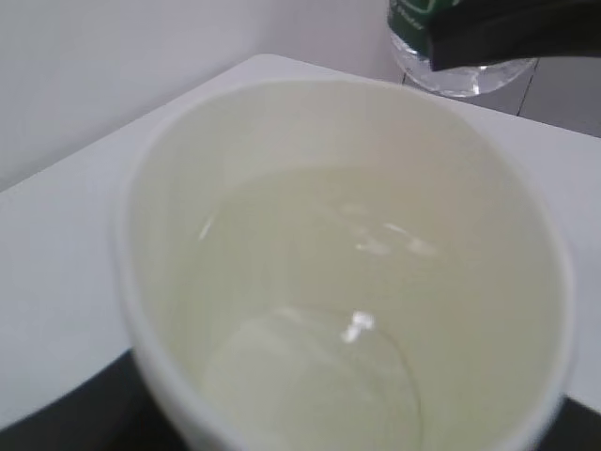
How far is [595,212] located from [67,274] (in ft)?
1.618

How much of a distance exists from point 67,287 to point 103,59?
26.9 cm

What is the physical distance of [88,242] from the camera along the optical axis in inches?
15.60

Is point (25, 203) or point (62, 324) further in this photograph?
point (25, 203)

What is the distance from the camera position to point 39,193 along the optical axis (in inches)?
17.58

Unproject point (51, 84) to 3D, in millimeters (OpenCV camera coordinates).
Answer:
(-246, -124, 459)

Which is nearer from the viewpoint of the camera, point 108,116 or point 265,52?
point 108,116

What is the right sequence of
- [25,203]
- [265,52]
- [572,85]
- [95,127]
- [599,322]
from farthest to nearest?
[572,85] → [265,52] → [95,127] → [25,203] → [599,322]

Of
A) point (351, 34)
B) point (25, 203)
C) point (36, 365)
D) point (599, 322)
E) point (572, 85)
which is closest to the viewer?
point (36, 365)

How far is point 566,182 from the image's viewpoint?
1.665ft

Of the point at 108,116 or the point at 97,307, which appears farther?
the point at 108,116

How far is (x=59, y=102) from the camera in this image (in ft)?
1.558

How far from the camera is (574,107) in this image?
1.402 meters

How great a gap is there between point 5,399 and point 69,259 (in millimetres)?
121

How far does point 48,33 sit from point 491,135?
49.1cm

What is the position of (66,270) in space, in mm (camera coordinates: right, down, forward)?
(-187, 48, 372)

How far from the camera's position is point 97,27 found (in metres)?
0.483

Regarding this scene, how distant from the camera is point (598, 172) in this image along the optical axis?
52.8 cm

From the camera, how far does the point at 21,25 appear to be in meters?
0.408

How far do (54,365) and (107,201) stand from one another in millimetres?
176

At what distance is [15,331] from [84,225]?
114 mm

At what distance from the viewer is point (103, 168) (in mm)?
481

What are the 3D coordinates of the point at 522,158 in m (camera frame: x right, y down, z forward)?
(0.259, -0.061, 0.543)
